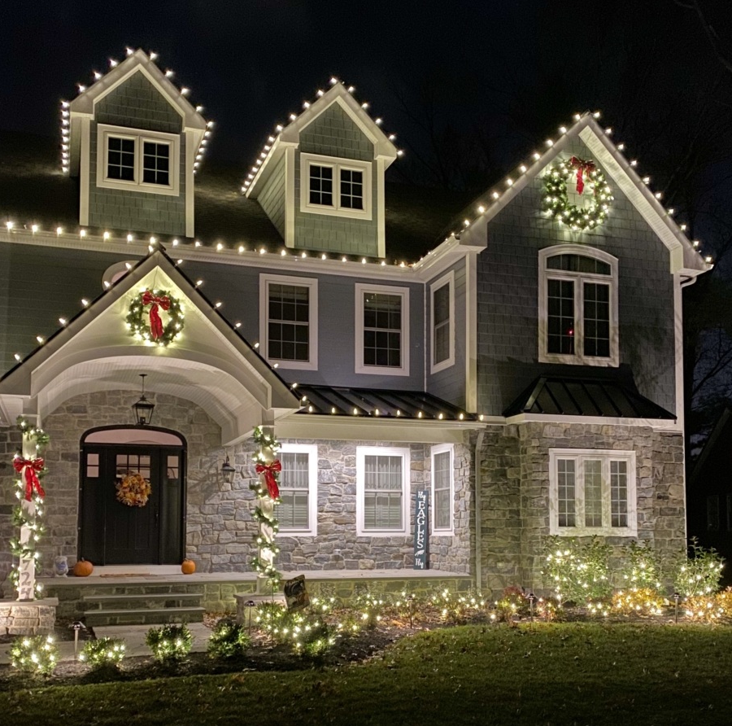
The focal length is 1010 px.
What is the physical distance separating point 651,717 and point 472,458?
8.36 m

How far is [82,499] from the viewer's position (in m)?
16.0

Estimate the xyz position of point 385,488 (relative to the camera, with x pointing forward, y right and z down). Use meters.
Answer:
(17.66, 0.34, 2.20)

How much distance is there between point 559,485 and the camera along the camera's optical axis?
16.3m

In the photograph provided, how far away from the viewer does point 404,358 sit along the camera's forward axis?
17.9 meters

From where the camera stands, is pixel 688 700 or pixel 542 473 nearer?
pixel 688 700

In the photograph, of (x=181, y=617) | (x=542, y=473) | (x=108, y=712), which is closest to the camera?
(x=108, y=712)

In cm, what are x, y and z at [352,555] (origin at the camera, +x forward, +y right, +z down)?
(1705, -23, 326)

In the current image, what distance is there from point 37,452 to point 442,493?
700cm

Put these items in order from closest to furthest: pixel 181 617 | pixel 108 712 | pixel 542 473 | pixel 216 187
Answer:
pixel 108 712
pixel 181 617
pixel 542 473
pixel 216 187

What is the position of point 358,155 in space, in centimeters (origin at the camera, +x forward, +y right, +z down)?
(1809, -14, -371)

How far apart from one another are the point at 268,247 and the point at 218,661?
820cm

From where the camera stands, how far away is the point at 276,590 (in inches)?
520

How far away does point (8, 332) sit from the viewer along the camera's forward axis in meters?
15.1

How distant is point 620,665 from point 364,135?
11.0m

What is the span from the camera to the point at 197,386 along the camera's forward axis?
1512cm

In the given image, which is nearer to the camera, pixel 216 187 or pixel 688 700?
pixel 688 700

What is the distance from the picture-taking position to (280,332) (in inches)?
669

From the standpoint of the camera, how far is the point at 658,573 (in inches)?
637

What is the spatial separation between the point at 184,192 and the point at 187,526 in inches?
217

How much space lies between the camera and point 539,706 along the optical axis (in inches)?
328

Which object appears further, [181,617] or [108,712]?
[181,617]

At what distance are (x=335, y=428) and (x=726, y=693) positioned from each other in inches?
309
